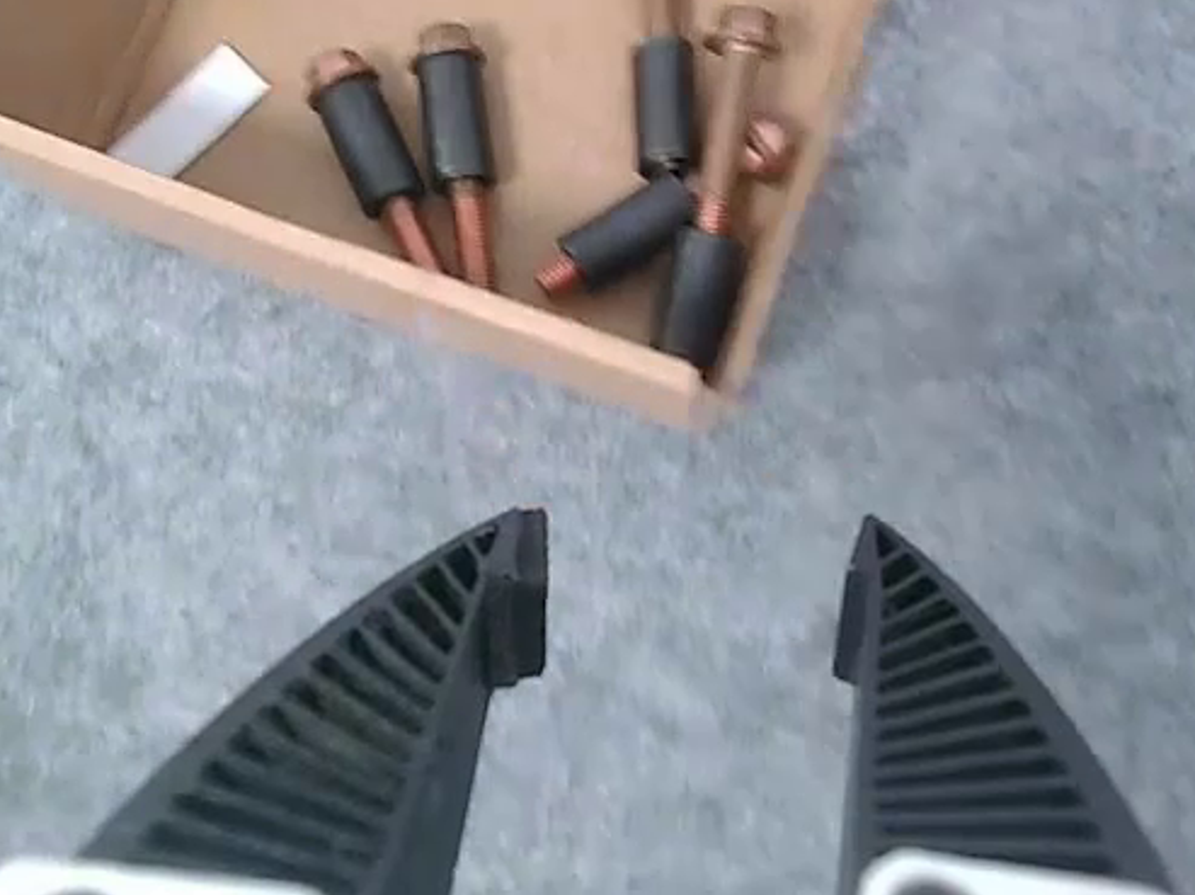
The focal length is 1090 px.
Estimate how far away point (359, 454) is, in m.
0.29
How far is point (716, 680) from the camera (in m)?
0.27
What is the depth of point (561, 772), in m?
0.27
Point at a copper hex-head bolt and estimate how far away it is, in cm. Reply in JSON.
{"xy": [747, 27], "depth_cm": 28.0}
